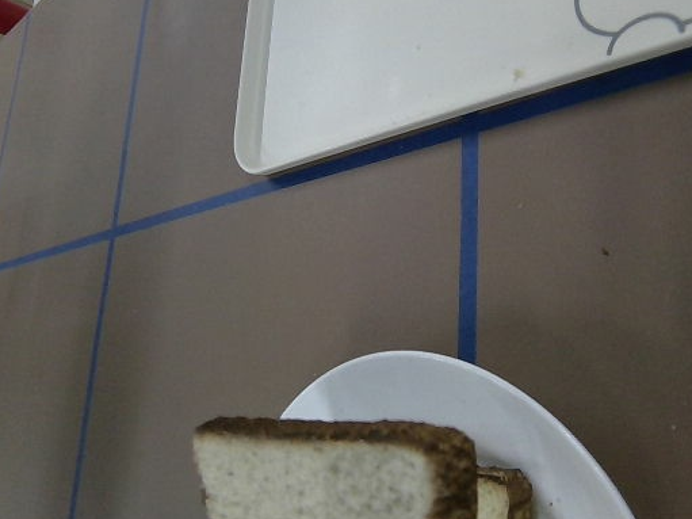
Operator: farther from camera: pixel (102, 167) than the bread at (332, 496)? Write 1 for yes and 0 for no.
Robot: 1
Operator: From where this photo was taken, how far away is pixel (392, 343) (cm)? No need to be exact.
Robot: Around 33 centimeters.
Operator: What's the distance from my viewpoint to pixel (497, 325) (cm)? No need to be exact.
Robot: I'd say 28 centimeters.
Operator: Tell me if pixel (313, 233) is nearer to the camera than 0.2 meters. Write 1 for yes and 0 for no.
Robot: 0
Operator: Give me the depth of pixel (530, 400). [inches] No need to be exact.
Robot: The depth is 9 inches.
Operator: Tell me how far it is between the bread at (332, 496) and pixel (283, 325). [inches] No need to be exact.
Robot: I'd say 9 inches.
